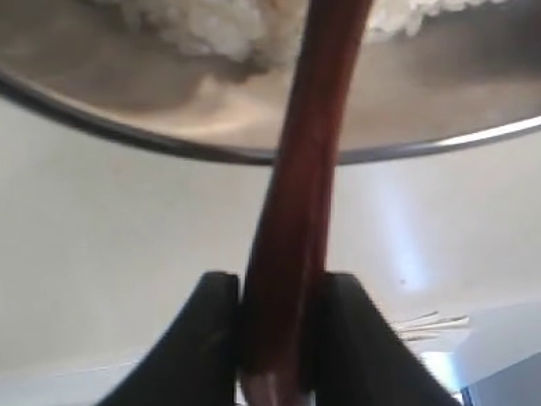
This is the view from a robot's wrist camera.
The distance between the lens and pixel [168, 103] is 11.1 cm.
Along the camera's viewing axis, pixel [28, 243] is 30.3 cm out.
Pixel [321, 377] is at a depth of 10.8 cm.
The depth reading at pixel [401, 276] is 47.1 cm.
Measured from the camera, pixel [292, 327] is 10.7 cm away.
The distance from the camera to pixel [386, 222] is 36.8 cm.
